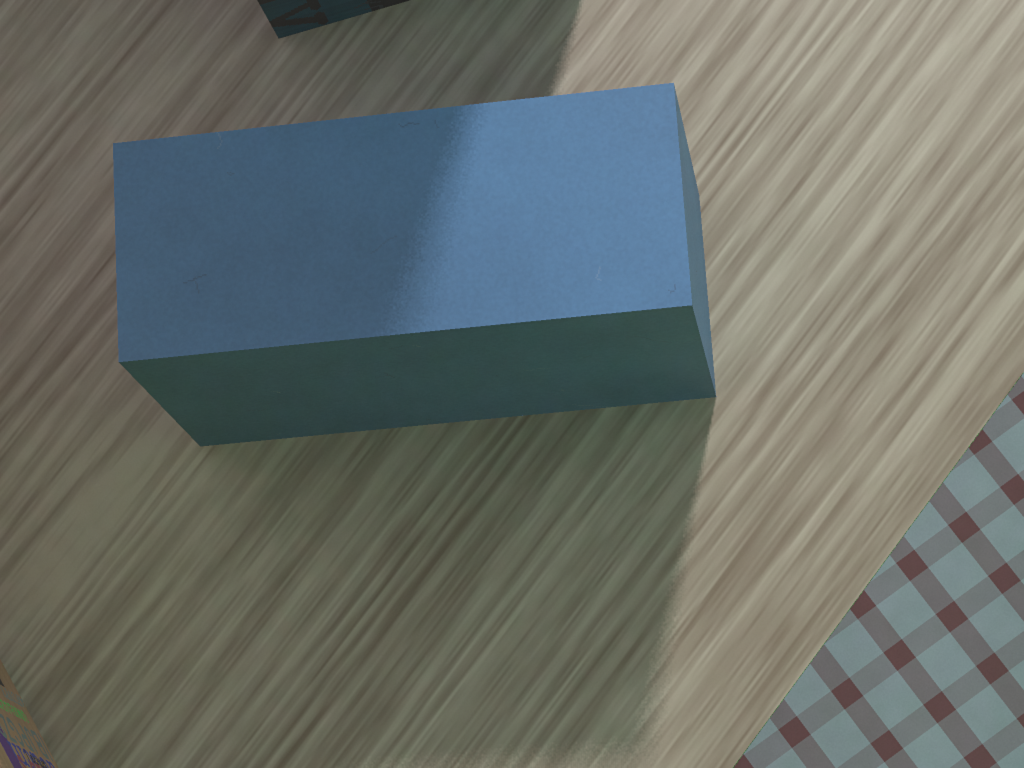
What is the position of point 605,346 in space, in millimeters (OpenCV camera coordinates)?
(15, -6, 482)

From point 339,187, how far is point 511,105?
0.101 feet

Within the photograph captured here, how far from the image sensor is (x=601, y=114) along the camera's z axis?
474 mm

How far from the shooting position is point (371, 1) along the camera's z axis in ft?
1.771

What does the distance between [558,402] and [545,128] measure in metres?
0.059

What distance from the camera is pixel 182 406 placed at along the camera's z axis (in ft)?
1.644

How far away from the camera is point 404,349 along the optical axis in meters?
0.477

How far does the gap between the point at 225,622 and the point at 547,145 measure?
107mm

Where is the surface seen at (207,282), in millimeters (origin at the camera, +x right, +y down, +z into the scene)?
(-49, -16, 475)

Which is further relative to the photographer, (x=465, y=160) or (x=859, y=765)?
(x=859, y=765)

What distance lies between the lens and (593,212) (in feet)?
1.540

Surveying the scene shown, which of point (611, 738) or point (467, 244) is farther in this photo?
point (611, 738)

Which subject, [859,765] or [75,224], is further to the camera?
[859,765]

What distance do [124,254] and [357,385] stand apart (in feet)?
0.151

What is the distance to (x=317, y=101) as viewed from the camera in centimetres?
54.2

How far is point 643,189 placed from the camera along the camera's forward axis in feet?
1.540

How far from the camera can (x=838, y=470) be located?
51.0 cm

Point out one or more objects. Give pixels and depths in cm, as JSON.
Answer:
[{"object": "block", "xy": [415, 267], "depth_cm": 47.1}]
